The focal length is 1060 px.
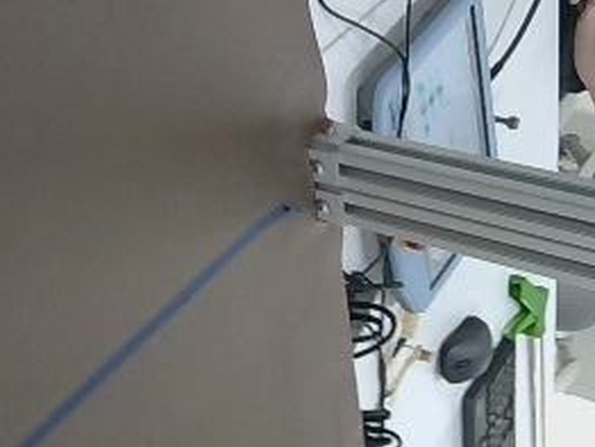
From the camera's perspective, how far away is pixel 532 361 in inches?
62.19

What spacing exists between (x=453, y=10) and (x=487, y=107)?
156 millimetres

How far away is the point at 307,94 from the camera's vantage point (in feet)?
2.221

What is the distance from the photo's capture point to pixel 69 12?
19.36 inches

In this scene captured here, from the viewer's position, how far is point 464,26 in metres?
1.042

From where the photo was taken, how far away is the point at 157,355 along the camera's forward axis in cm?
61.3

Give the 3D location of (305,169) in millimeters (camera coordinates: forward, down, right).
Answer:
(696, -36, 5)

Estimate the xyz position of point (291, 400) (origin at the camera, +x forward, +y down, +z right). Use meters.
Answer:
(0.759, 0.126, -0.004)

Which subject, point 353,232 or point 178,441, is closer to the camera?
point 178,441

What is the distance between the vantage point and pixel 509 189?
61.8 centimetres

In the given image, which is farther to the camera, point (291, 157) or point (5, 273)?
point (291, 157)

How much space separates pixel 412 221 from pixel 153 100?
0.658ft

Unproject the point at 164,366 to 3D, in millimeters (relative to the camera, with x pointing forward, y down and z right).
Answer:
(622, 83, -77)

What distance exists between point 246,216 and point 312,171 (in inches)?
2.67

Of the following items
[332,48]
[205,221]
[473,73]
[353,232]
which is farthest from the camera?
[473,73]

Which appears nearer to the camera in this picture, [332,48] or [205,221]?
[205,221]

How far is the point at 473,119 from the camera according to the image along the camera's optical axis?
1109 mm

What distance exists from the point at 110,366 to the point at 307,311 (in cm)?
20.0

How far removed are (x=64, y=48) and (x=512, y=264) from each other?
30.6cm

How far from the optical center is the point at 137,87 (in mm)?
543

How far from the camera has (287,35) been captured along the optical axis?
0.646m

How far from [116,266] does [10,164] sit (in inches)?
3.93

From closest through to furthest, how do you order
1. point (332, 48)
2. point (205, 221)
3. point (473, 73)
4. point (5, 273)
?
point (5, 273) < point (205, 221) < point (332, 48) < point (473, 73)
